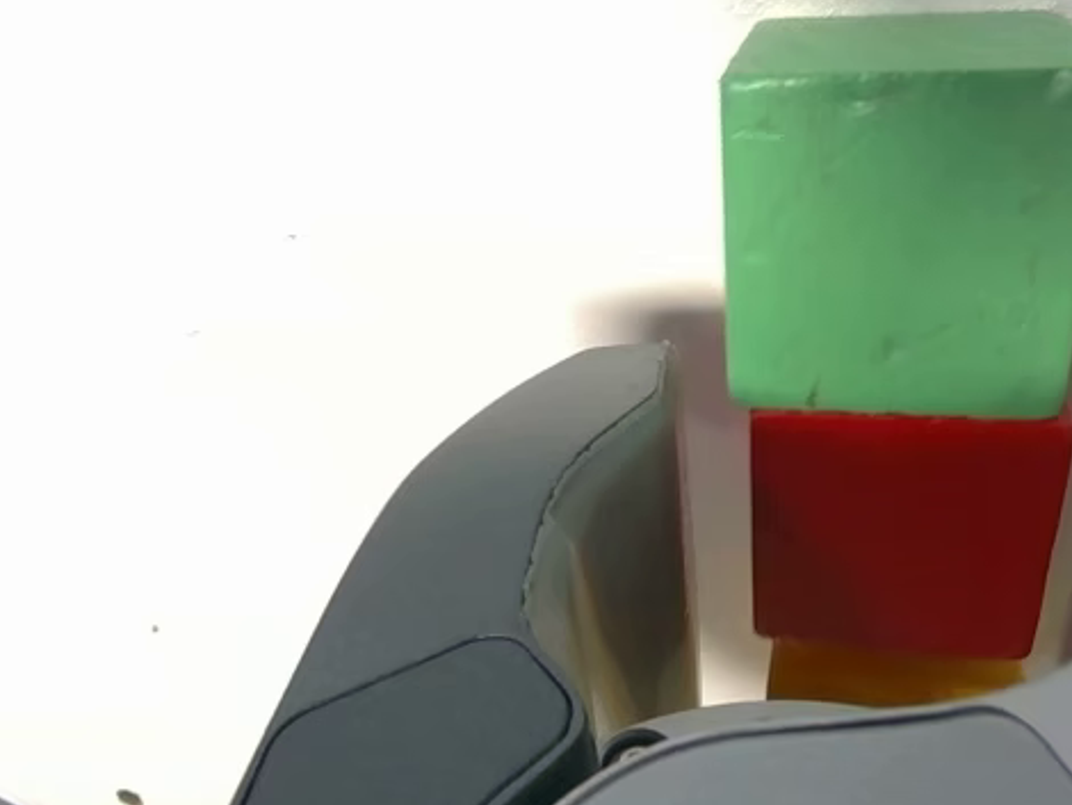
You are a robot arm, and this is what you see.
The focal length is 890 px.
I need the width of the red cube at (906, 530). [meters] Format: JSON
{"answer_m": 0.038}
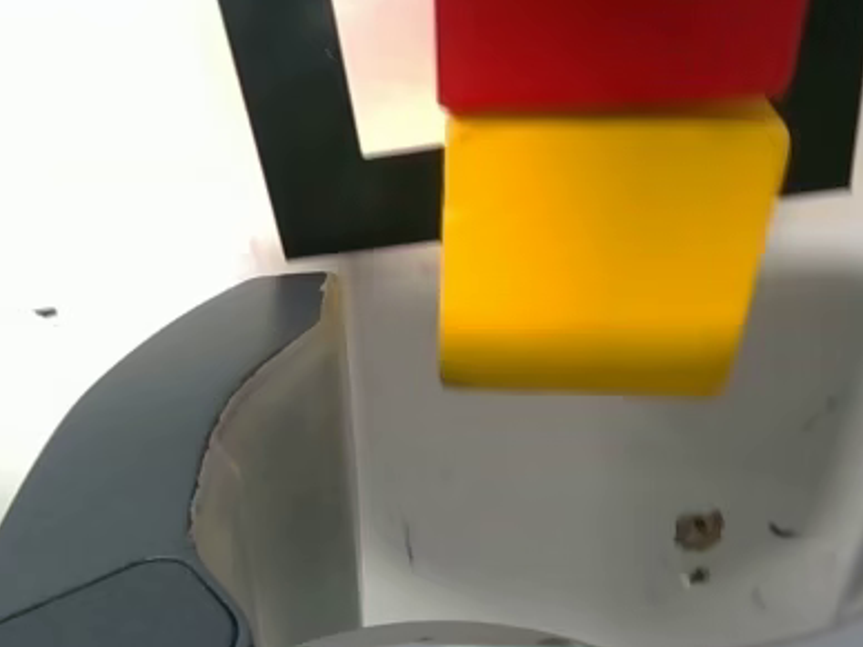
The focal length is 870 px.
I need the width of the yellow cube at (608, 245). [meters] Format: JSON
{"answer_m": 0.040}
